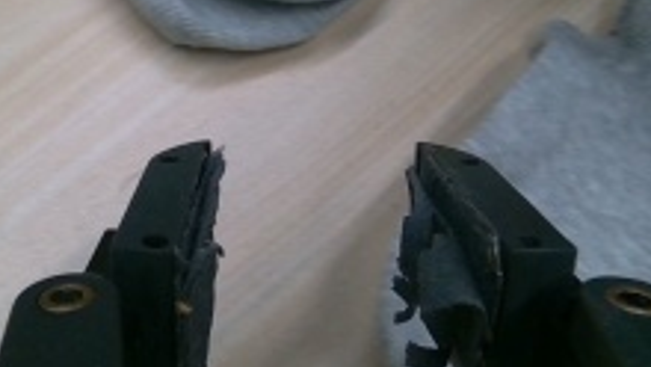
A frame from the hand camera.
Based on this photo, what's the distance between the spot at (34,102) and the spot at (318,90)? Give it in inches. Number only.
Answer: 2.8
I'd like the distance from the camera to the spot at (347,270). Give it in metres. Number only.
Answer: 0.148
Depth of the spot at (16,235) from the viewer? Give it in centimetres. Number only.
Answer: 13.8
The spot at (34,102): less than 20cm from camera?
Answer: Yes
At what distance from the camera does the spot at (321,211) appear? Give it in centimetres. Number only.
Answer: 15.3
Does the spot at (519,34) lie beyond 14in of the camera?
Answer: No
